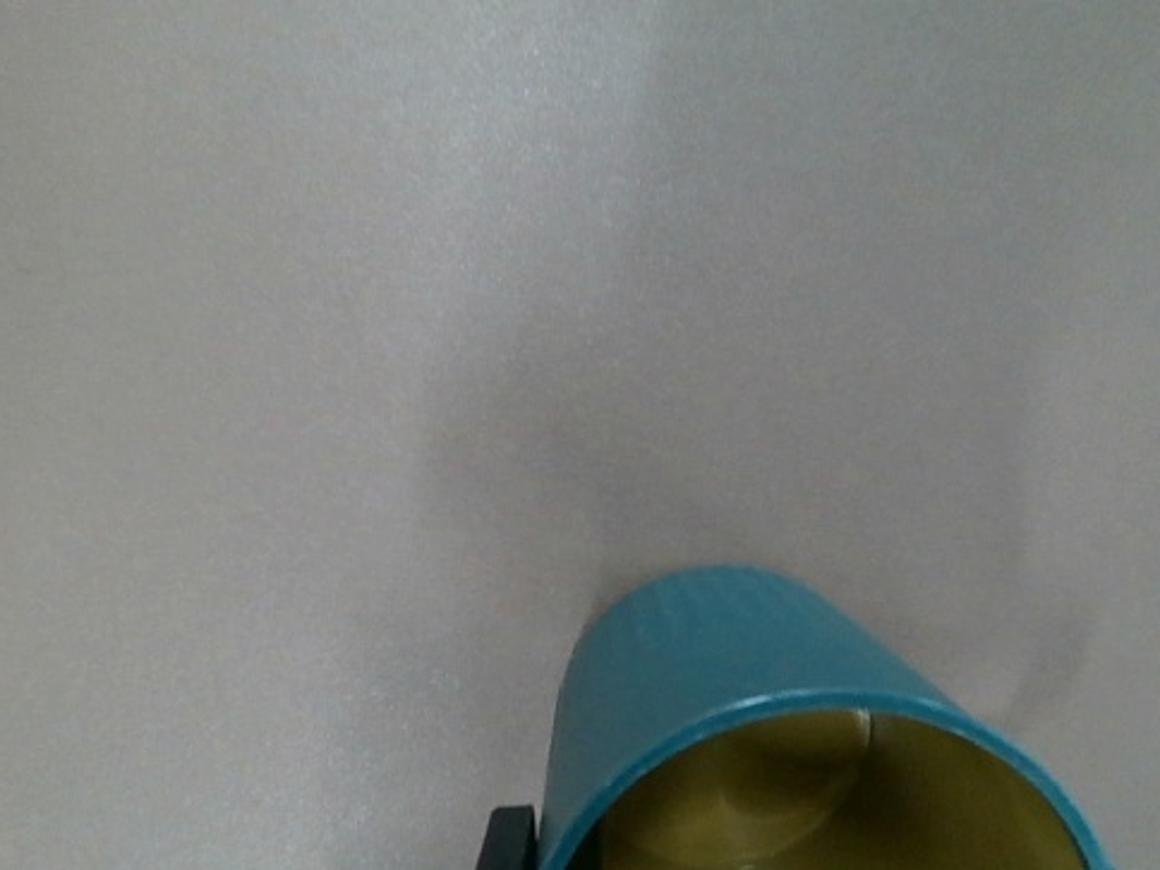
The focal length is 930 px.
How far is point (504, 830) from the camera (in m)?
0.150
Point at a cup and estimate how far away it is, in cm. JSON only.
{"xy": [758, 770], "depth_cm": 21.4}
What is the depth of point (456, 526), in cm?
20.8
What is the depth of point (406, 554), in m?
0.209
